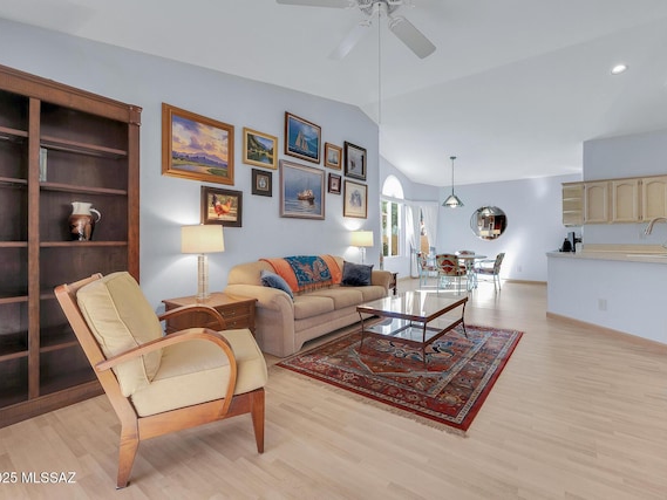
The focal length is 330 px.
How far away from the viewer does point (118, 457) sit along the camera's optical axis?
1669mm

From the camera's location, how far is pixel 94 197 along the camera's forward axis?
273 cm

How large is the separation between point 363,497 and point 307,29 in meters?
3.51

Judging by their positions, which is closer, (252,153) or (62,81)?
(62,81)

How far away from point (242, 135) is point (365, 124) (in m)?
2.68

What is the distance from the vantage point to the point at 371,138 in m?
5.98

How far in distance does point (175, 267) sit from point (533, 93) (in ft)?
16.4

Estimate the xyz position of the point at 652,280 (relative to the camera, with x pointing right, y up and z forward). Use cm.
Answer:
(328, -31, 321)

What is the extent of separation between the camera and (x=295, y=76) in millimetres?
3947

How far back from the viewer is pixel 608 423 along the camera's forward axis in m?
1.92

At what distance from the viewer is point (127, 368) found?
153cm

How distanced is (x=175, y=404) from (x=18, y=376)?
5.46 ft

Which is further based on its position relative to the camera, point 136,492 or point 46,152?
point 46,152

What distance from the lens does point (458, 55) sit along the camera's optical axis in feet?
11.9

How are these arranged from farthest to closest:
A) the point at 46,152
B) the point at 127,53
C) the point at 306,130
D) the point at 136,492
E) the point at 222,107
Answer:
the point at 306,130 → the point at 222,107 → the point at 127,53 → the point at 46,152 → the point at 136,492

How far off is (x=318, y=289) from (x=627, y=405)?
313 centimetres

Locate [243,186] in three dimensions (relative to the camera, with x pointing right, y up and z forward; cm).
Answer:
(-105, 75, 392)

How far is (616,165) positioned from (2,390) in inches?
306

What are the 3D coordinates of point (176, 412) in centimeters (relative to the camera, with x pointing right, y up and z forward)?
(-75, -78, 162)

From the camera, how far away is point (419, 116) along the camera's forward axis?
5.48m

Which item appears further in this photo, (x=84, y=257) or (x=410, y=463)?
(x=84, y=257)

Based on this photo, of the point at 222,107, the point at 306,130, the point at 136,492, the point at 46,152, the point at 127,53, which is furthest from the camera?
the point at 306,130

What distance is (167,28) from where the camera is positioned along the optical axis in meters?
2.73
